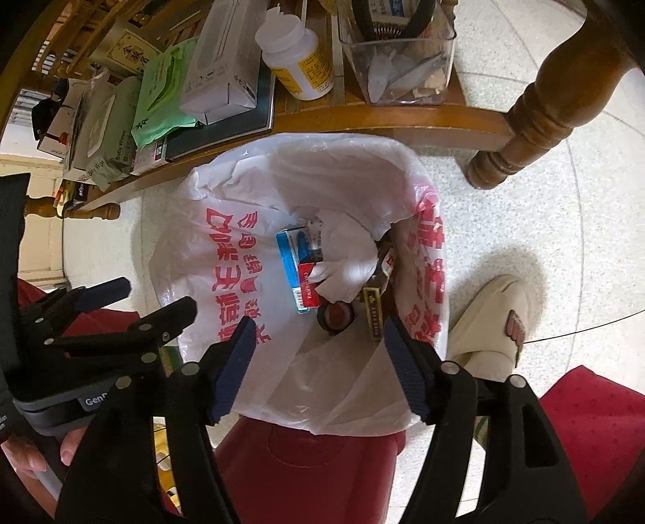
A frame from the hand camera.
1. Distance, the surface at [502, 226] to the surface at [313, 465] (cm)? Answer in JSON.
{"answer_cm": 43.1}
2. Distance, the surface at [480, 101] to the surface at [526, 209] (cm)? Answer in JSON.
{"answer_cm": 23.5}
3. Distance, the surface at [284, 186] to the surface at [460, 322] (cm)? Answer in JSON.
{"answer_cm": 29.4}
4. Looking at this photo, what's the depth of the surface at [460, 322] (cm)? Answer in JSON.
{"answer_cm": 30.8}
5. Is the surface at [167, 388] at a shallower depth than the surface at [480, 101]? Answer in JSON.
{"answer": true}
